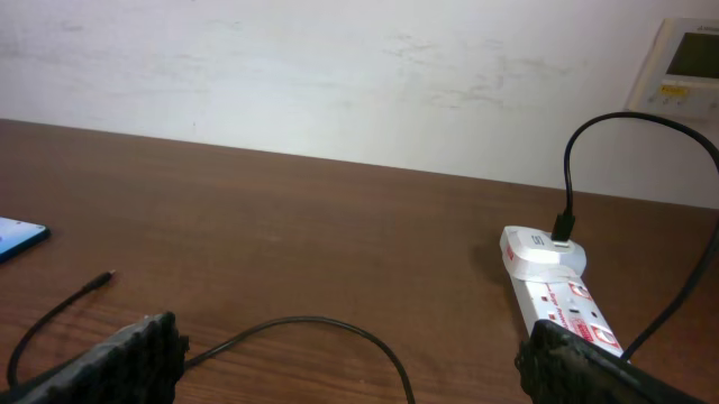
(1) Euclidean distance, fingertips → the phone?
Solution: 44.9 centimeters
